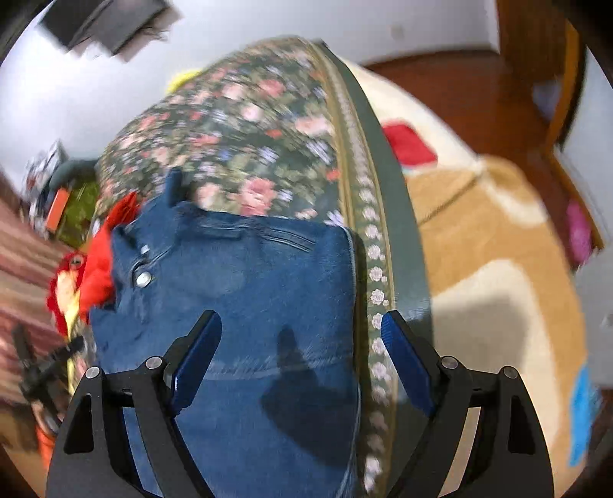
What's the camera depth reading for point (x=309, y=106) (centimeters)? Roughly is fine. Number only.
33

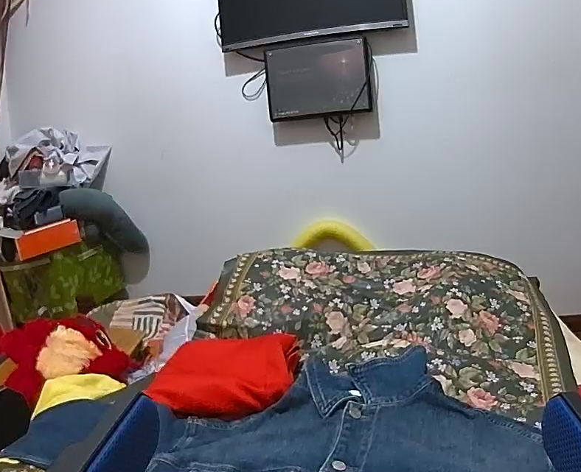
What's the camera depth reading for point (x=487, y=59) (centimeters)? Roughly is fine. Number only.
149

